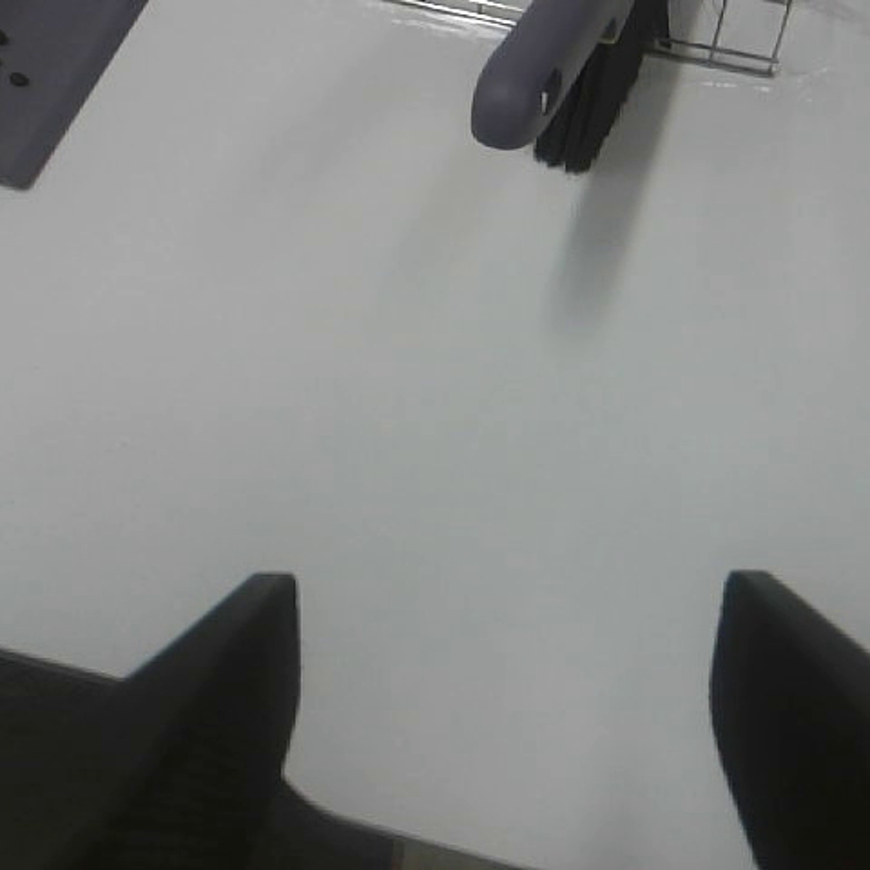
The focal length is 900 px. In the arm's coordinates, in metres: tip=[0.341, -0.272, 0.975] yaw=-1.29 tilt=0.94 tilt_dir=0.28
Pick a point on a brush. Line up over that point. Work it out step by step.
Brush: pixel (553, 75)
Going straight down, the gripper lands at: (487, 860)
Offset right in the picture ≈ 0.021 m
Offset up in the picture ≈ 0.242 m
Picture right, in the arm's axes = (cos(yaw), sin(yaw)) = (cos(-1.29), sin(-1.29)) = (0.277, -0.961)
Picture up, in the arm's axes = (-sin(yaw), cos(yaw)) = (0.961, 0.277)
Move = offset right × picture right + offset up × picture up = 0.021 × (0.277, -0.961) + 0.242 × (0.961, 0.277) = (0.238, 0.047) m
New position = tip + move = (0.341, -0.272) + (0.238, 0.047) = (0.579, -0.225) m
Distance to move = √(0.238² + 0.047²) = 0.243 m
Already lined up (within 0.02 m)? 0.243 ≥ 0.02, so no
